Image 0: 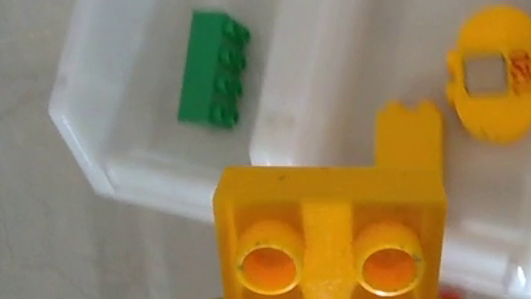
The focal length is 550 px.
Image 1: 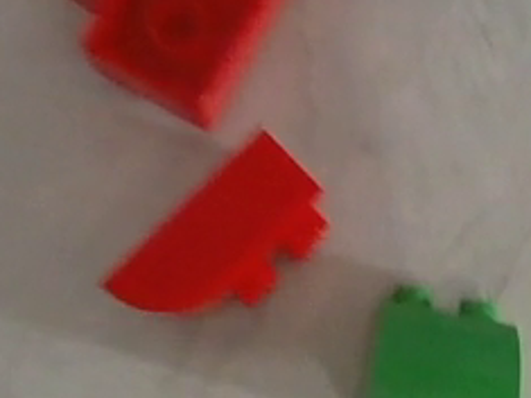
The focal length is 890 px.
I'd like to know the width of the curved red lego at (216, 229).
About 0.025 m.
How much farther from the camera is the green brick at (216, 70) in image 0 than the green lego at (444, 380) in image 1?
0.110 m.
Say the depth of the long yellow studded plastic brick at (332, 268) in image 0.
About 0.078 m.
